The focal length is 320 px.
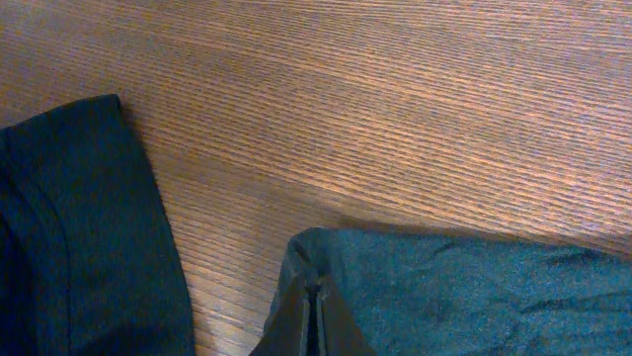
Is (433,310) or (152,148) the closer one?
(433,310)

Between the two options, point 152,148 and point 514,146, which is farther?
point 152,148

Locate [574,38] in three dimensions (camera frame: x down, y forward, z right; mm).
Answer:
(-63, 141, 115)

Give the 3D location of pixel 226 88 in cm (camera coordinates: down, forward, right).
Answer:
(-4.8, 16.9, -4.8)

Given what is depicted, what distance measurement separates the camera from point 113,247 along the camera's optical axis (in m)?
0.157

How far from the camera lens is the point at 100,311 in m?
0.148

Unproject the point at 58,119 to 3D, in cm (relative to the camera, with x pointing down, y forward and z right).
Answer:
(-3.1, 16.7, -13.6)

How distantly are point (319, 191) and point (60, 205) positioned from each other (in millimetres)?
130

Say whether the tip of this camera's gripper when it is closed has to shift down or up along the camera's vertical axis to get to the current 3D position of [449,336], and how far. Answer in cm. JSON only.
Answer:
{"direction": "down", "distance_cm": 3.2}

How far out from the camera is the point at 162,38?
0.181 metres

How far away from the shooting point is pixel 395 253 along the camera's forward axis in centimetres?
14.0

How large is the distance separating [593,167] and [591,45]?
5.4 cm

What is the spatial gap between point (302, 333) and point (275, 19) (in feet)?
0.520

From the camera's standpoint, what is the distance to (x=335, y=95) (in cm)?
15.8

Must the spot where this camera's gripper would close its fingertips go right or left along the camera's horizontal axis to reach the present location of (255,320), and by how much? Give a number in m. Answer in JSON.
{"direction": "left", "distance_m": 0.028}

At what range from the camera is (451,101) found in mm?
147

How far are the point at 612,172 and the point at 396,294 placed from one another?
0.338ft

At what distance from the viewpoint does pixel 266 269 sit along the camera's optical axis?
15.3 cm

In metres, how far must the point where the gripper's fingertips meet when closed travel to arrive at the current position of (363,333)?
0.057

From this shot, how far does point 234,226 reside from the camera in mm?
158

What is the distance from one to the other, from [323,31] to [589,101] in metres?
0.125

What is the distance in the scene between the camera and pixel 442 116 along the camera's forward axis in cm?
14.7

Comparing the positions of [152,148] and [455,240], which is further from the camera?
[152,148]

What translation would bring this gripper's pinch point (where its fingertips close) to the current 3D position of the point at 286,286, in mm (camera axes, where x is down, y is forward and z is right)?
(15, 49, -13)

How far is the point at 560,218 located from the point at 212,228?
0.157 meters
